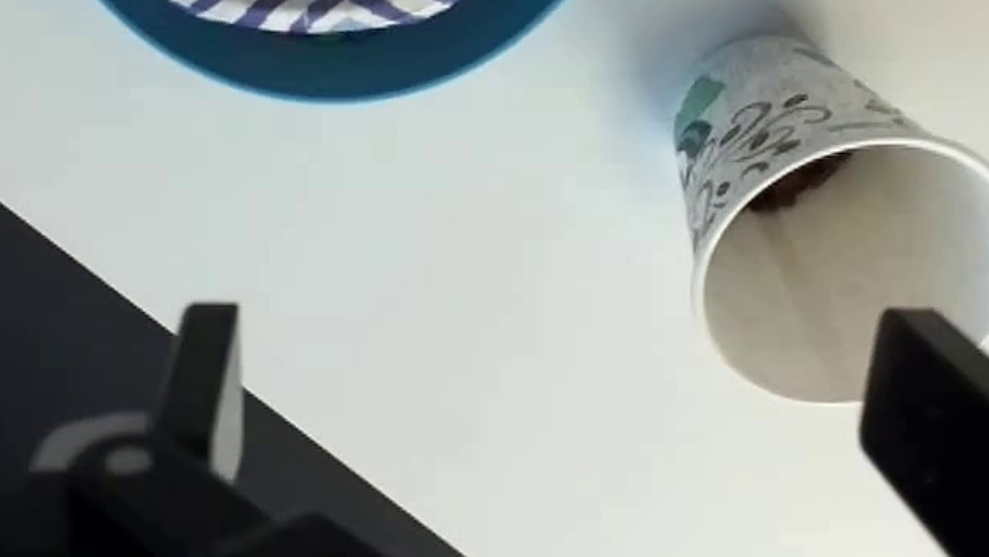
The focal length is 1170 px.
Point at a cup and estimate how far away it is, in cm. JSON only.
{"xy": [854, 217], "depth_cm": 38.4}
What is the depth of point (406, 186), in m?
0.437
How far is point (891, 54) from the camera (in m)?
0.402
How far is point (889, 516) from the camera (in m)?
0.505
